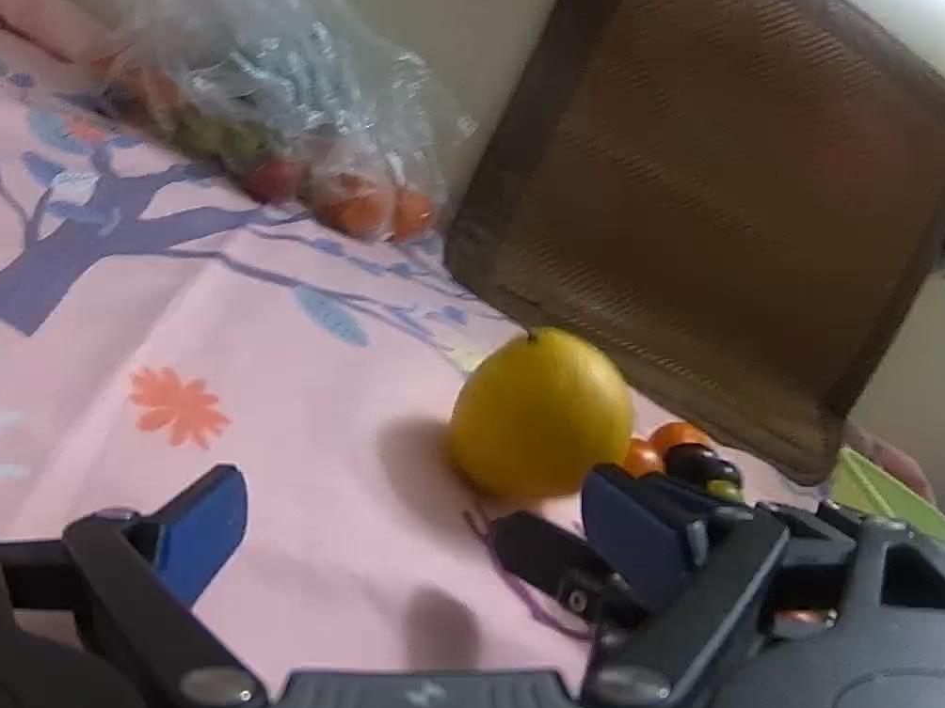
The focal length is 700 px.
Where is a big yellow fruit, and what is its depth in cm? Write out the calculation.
Position in the image: (545, 407)
Edge pixels: (462, 470), (615, 367)
Span in pixels = sqrt((615 - 462)^2 + (470 - 367)^2) = 184 px
Actual span: about 6.4 cm
Distance from the camera = focal length * actual span / span in pixels = 700 * 6.4 / 184 = 24.3 cm
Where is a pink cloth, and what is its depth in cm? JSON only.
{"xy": [58, 322], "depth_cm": 19.3}
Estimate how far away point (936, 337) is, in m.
0.536
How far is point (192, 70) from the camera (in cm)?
34.9
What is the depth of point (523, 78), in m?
0.457
